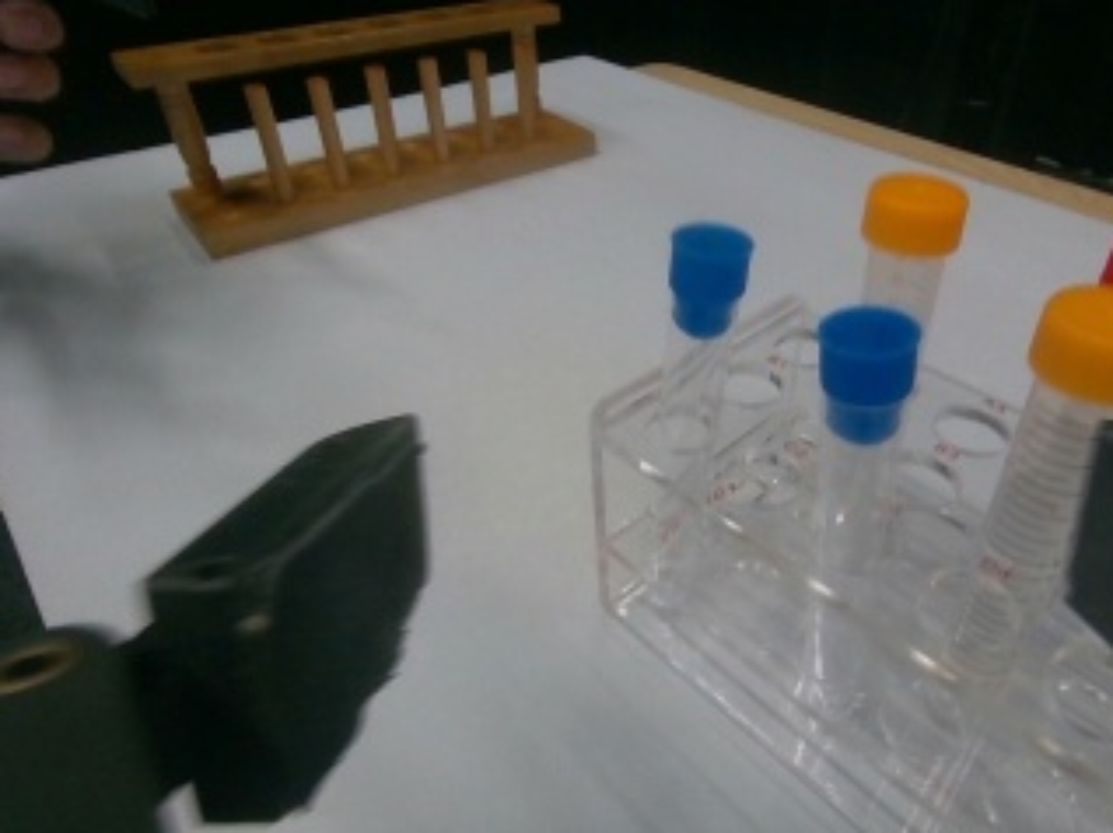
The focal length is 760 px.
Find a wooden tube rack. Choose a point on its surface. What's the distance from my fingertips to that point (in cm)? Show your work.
Where the fingertips would meet: pixel (730, 456), depth ≈ 11.2 cm
Wooden tube rack: pixel (299, 197), depth ≈ 40.6 cm
Ahead = object depth − fingertip depth = 40.6 − 11.2 = 29.4 cm
Right of the fingertips ≈ -20.8 cm
Down from the fingertips ≈ -12.1 cm
Straight-line distance = √(ahead² + right² + down²) = √(29.4² + (-20.8)² + (-12.1)²) = 38.0 cm
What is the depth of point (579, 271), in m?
0.379
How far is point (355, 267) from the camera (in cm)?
37.9
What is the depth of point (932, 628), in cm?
13.8
